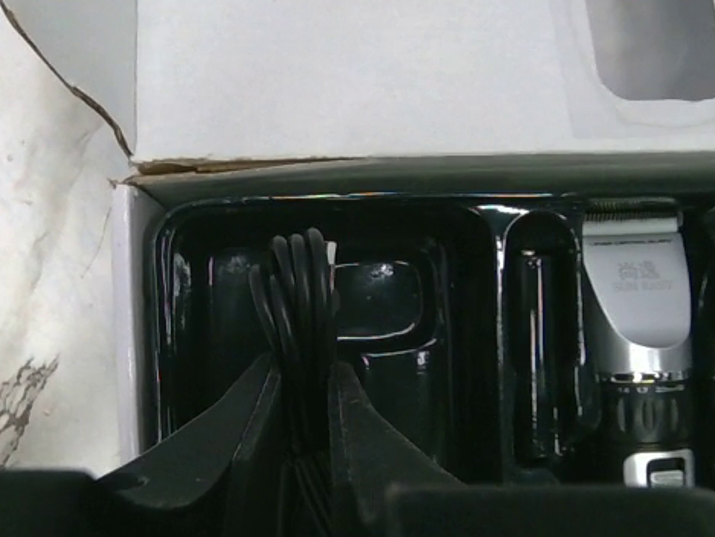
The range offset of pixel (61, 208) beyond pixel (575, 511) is 19.0 centimeters.
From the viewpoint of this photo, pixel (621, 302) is 20.5 centimeters away.
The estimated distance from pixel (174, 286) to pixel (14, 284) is 8.4 centimeters.
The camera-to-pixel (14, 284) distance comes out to 21.8 centimeters.
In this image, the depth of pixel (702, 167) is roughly 19.8 centimeters.
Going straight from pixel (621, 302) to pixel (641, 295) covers 0.8 centimeters.
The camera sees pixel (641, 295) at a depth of 20.6 centimeters.
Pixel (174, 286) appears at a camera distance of 17.8 centimeters.
